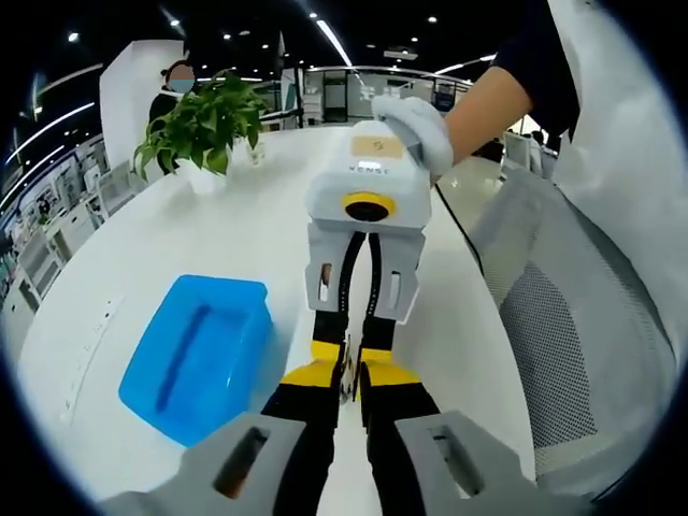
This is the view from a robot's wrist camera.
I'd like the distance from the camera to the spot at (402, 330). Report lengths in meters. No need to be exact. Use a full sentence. The camera is separated from the spot at (402, 330) by 0.23 m.
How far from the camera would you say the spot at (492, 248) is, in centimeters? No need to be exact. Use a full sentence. The spot at (492, 248) lies at roughly 33 cm from the camera.
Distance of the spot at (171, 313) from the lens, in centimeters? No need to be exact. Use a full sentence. The estimated depth of the spot at (171, 313) from the camera is 19 cm.
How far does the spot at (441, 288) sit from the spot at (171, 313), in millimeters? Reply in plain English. Straight-line distance, the spot at (171, 313) to the spot at (441, 288): 327 mm.
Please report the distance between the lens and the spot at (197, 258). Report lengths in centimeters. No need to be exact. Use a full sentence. Looking through the camera, the spot at (197, 258) is about 32 cm away.
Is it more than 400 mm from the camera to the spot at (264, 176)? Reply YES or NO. YES.
